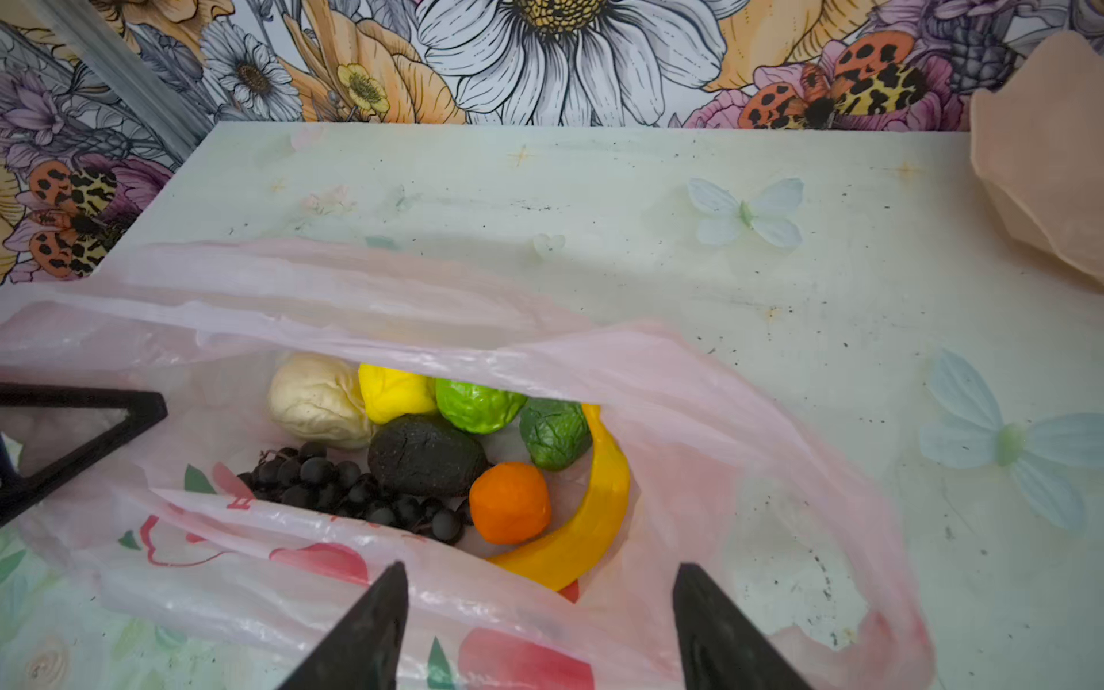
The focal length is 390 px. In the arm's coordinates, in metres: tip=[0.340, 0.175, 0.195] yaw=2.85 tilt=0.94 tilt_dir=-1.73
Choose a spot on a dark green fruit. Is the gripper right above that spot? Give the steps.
Dark green fruit: pixel (427, 458)
Spot straight below the gripper: (584, 578)
Error right in the image ≈ -0.101 m
Error up in the image ≈ 0.070 m
Image right, in the arm's axes = (cos(yaw), sin(yaw)) = (cos(2.85), sin(2.85)) = (-0.958, 0.287)
Image up, in the arm's axes = (-sin(yaw), cos(yaw)) = (-0.287, -0.958)
Move = error right · image right + error up · image up = -0.101 · (-0.958, 0.287) + 0.070 · (-0.287, -0.958) = (0.077, -0.096) m
Target = tip + move = (0.340, 0.175) + (0.077, -0.096) = (0.417, 0.079) m
Distance to move = √(0.077² + (-0.096)²) = 0.123 m
Lined up (within 0.02 m)? 0.123 ≥ 0.02, so no
